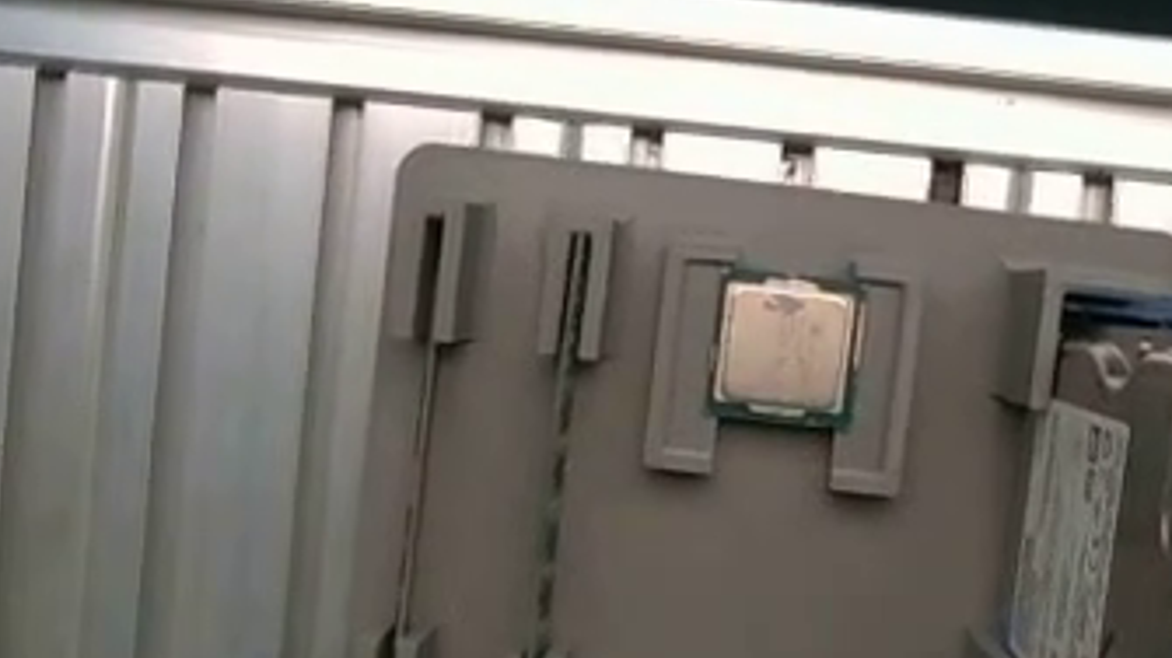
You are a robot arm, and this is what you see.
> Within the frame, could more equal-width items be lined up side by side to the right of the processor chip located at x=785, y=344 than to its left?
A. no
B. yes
A
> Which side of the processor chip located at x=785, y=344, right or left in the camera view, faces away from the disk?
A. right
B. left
B
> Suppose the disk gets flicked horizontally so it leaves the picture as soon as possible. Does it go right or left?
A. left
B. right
B
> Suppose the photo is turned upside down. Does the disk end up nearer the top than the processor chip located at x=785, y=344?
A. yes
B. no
A
